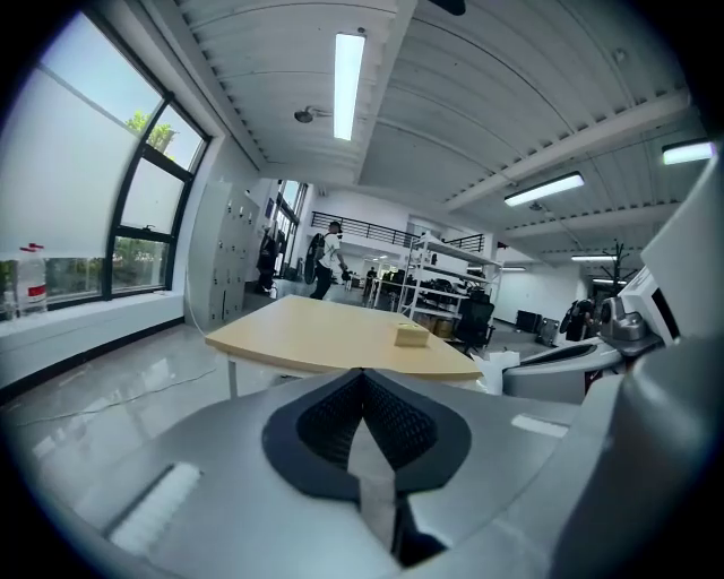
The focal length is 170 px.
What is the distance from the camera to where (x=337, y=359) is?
0.517 m

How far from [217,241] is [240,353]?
76.49 inches

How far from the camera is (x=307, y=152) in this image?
2332mm

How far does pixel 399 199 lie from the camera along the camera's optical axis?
310.7cm

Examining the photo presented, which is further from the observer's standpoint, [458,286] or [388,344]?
[458,286]

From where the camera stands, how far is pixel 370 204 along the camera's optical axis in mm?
4896

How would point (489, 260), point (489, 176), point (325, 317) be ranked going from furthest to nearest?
point (489, 260) → point (489, 176) → point (325, 317)

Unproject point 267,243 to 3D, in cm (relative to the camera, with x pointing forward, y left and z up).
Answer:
(306.7, 187.1, 89.9)

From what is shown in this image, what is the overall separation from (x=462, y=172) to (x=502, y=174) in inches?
24.94

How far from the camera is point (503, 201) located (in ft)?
8.035

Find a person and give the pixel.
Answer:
(329, 259)

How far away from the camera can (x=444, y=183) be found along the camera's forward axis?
8.445 ft

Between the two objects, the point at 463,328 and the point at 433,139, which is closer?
the point at 433,139

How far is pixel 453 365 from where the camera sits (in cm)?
58.3

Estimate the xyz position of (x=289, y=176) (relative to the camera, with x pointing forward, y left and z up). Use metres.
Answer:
(2.753, 1.389, 2.121)

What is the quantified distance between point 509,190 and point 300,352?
11.635 feet

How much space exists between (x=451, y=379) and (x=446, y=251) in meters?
3.189

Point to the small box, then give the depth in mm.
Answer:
(410,334), 707 mm

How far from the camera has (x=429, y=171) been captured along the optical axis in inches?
92.52
